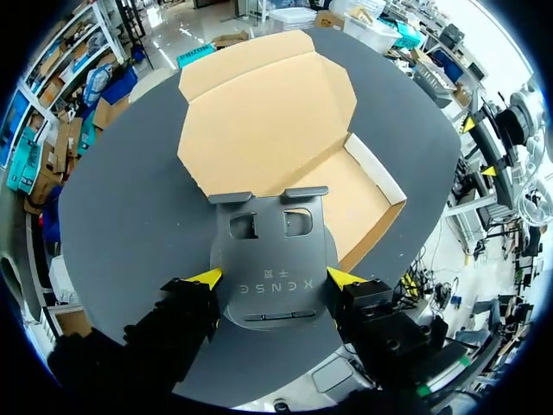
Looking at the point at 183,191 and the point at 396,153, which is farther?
the point at 396,153

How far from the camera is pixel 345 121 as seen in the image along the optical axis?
0.25m

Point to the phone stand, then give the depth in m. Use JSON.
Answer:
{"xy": [273, 258], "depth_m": 0.095}

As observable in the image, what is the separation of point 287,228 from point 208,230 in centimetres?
18.2

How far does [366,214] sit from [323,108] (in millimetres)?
173

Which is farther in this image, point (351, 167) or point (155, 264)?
point (351, 167)

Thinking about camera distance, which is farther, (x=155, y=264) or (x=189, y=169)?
(x=155, y=264)

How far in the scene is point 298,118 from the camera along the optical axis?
0.690ft

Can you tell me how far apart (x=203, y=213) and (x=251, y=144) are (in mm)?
128

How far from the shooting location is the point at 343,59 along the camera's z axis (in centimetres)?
37.6

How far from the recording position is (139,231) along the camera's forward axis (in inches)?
9.35

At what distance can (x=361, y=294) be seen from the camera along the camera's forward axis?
6.5 centimetres

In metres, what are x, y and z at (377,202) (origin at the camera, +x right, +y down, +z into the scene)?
(0.164, -0.001, 0.271)

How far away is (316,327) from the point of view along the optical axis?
22.1cm

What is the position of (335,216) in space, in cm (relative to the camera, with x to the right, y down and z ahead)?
(8.5, 2.0, 26.1)

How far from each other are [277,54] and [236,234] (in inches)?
8.28

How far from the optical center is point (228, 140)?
0.18 metres

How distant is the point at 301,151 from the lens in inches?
9.03
